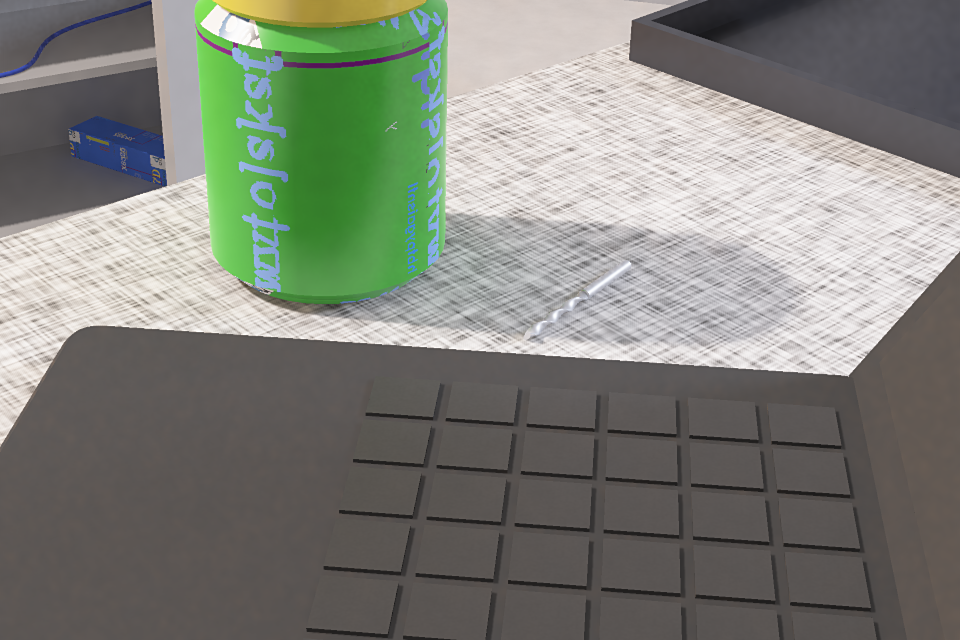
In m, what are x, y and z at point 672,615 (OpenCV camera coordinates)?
(0.038, 0.059, 0.317)

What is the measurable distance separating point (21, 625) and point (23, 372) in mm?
114

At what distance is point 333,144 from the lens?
0.415 m

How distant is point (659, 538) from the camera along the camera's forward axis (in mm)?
339

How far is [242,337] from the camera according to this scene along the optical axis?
406mm

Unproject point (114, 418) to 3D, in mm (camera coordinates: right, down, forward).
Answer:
(-86, 23, 373)

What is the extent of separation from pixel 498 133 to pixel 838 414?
205mm

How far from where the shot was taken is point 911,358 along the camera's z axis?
0.372m

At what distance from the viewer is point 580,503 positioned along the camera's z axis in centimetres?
34.8

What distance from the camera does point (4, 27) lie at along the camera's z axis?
5.686 feet

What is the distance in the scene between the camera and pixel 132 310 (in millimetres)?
440

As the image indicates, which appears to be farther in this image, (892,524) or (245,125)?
(245,125)

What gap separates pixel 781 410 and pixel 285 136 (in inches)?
5.69

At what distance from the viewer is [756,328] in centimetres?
44.0

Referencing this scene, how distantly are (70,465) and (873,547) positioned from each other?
17.7cm

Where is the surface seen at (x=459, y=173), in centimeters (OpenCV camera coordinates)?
(-0.7, -4.8, 52.1)

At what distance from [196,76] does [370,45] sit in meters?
1.169

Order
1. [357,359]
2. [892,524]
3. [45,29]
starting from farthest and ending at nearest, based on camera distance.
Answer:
1. [45,29]
2. [357,359]
3. [892,524]

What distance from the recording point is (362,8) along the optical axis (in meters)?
0.402

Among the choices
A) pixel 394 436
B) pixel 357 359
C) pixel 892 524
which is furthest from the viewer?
pixel 357 359

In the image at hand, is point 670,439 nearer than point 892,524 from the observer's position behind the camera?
No

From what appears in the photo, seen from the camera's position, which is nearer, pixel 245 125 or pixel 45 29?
pixel 245 125

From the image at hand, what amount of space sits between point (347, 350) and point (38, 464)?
0.273ft
